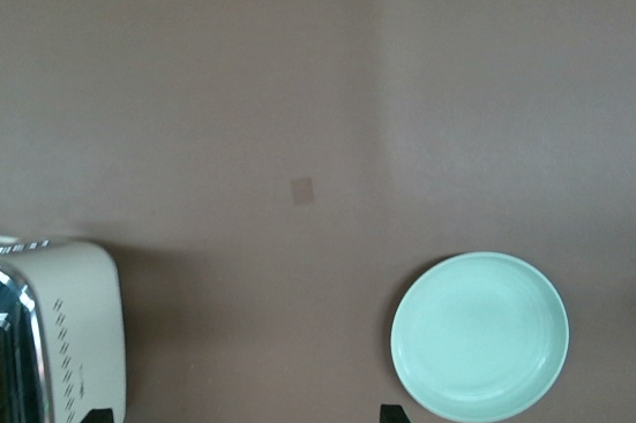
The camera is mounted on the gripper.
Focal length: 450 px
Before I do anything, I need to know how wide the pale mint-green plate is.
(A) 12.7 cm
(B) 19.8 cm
(B) 19.8 cm
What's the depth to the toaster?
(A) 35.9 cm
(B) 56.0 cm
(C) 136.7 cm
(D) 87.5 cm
(A) 35.9 cm
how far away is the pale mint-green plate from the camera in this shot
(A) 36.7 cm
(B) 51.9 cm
(B) 51.9 cm
